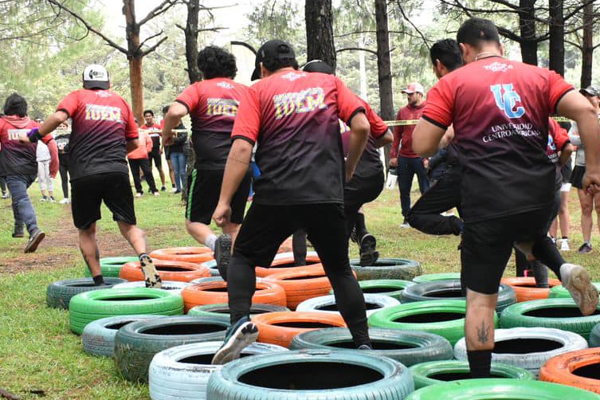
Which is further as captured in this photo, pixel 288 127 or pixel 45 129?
pixel 45 129

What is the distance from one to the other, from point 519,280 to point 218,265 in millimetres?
2356

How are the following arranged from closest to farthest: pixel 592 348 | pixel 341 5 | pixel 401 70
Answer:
1. pixel 592 348
2. pixel 341 5
3. pixel 401 70

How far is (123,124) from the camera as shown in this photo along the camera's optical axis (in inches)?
293

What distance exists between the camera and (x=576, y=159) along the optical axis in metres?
9.91

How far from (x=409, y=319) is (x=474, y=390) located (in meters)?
2.22

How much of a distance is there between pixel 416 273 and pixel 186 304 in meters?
2.40

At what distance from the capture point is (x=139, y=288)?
684 centimetres

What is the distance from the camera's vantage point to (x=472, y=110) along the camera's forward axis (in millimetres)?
4012

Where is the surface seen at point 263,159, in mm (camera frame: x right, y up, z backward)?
(-199, 225, -4875)

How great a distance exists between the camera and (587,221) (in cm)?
988

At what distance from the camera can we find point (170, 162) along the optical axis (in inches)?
773

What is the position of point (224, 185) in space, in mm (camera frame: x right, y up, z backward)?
(-429, 82, -5019)

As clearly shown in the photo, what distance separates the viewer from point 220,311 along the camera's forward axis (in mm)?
5832

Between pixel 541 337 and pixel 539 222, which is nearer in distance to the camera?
pixel 539 222

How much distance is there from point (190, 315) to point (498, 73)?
106 inches

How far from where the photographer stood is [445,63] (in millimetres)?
5160

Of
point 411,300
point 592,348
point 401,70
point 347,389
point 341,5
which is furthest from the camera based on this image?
point 401,70

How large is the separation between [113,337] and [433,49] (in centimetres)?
280

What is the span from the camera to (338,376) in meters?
4.24

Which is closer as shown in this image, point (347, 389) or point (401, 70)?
point (347, 389)

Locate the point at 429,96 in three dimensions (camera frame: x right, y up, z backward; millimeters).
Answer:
(633, 504, -4117)

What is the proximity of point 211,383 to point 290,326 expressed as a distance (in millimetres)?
1833
